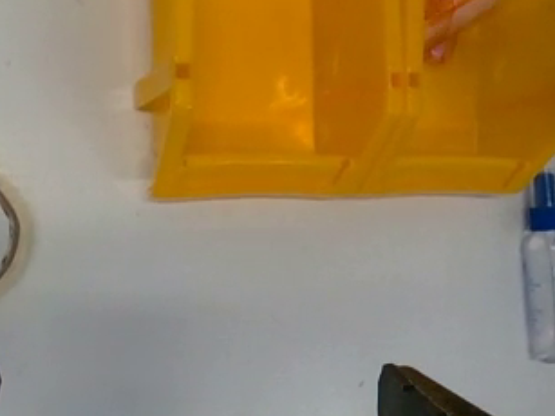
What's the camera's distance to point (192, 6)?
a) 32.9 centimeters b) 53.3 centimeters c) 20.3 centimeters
a

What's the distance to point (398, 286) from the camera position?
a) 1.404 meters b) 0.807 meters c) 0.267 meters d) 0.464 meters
d

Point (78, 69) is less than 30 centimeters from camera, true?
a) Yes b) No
b

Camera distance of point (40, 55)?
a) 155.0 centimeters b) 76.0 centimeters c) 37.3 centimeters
c

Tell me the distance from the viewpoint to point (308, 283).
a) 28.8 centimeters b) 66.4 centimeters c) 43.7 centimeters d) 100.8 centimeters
c

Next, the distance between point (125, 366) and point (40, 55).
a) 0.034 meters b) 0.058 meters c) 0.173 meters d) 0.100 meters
c

